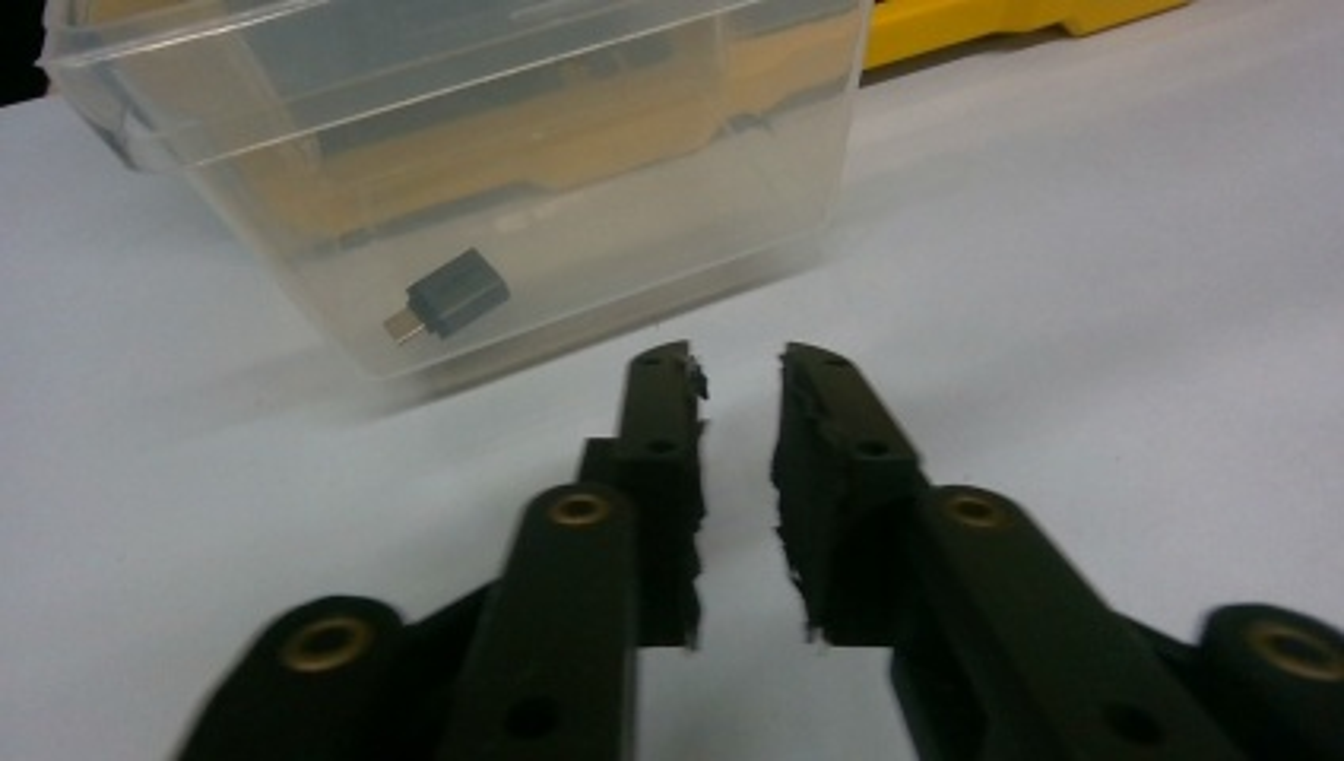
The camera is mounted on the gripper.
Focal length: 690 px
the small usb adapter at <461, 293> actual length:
0.027 meters
